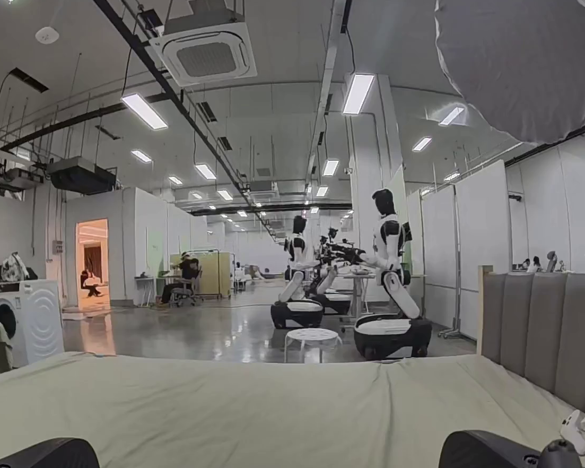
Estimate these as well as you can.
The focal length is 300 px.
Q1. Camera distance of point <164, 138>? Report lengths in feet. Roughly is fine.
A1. 26

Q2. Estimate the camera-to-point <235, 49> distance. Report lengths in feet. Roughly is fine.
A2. 10

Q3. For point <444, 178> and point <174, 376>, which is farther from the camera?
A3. point <444, 178>

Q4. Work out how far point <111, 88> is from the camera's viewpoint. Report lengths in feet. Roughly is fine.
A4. 18

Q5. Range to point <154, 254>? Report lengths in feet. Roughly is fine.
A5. 25

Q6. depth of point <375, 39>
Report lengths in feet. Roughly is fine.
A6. 17

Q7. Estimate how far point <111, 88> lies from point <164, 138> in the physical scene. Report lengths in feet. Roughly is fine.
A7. 8

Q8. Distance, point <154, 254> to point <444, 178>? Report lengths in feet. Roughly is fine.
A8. 31

